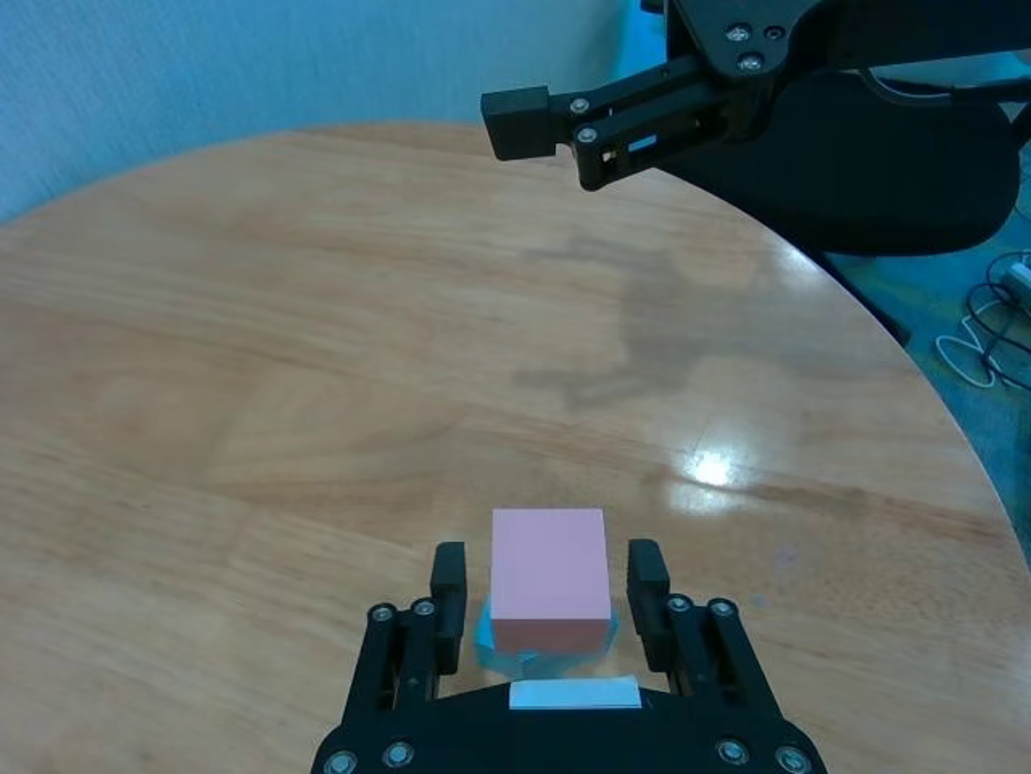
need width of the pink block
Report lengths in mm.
29

